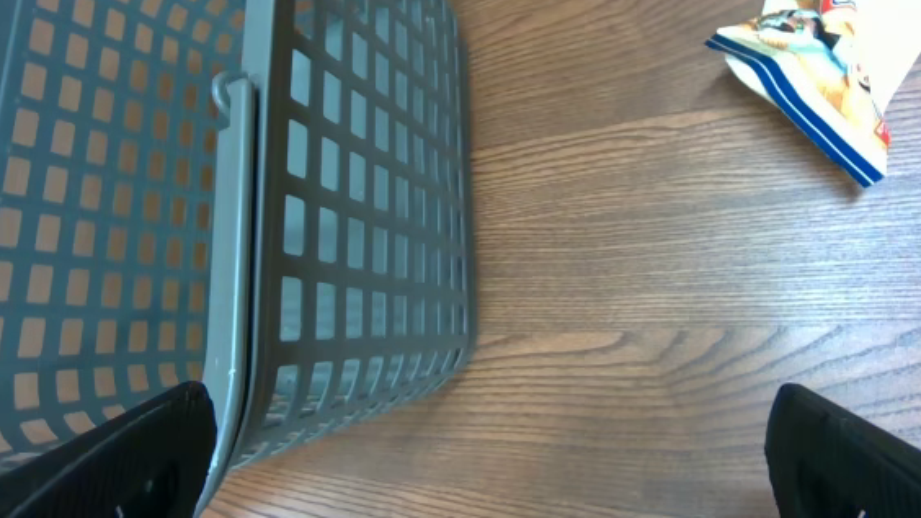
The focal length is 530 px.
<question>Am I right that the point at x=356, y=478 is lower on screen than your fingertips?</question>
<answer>yes</answer>
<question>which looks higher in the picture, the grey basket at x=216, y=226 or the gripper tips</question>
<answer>the grey basket at x=216, y=226</answer>
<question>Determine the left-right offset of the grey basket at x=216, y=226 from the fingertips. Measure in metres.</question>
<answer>left by 0.096 m</answer>
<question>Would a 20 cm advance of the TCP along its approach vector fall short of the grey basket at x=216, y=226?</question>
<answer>no</answer>
